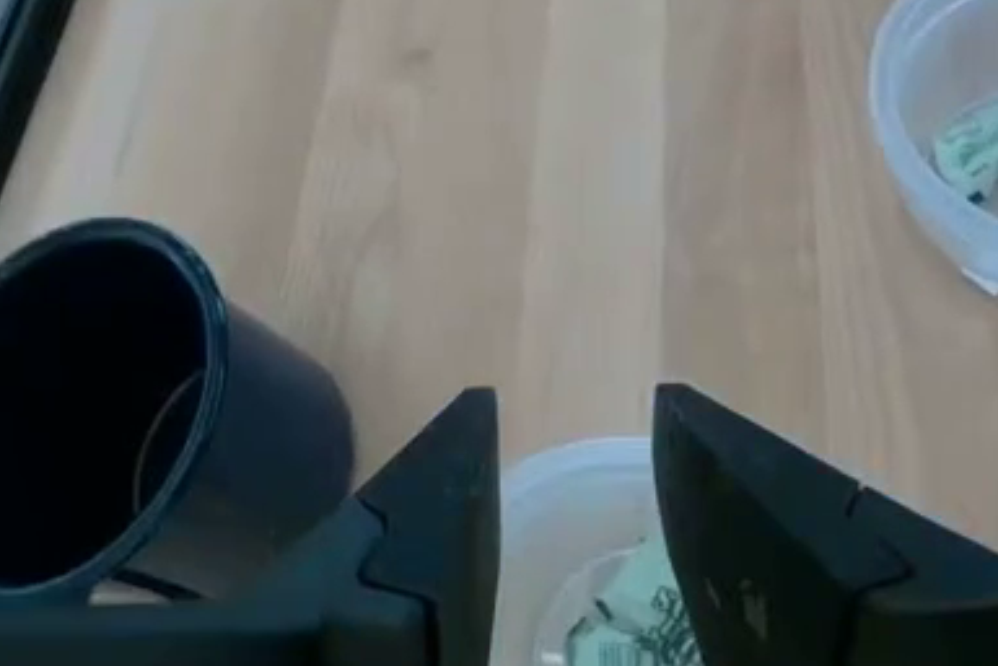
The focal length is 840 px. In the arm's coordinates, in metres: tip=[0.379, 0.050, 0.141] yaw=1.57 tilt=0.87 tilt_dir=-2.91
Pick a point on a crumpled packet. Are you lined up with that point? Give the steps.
Crumpled packet: pixel (628, 633)
Going straight down, the gripper lands at: (670, 573)
Error right in the image ≈ -0.012 m
Error up in the image ≈ -0.017 m
Image right, in the arm's axes = (cos(yaw), sin(yaw)) = (cos(1.57), sin(1.57)) = (0.001, 1.000)
Image up, in the arm's axes = (-sin(yaw), cos(yaw)) = (-1.000, 0.001)
Move = error right * image right + error up * image up = -0.012 * (0.001, 1.000) + (-0.017) * (-1.000, 0.001) = (0.017, -0.012) m
Target = tip + move = (0.379, 0.050) + (0.017, -0.012) = (0.396, 0.038) m
Distance to move = sqrt(0.017^2 + (-0.012)^2) = 0.021 m
Lined up (within 0.02 m)? 0.021 >= 0.02, so no
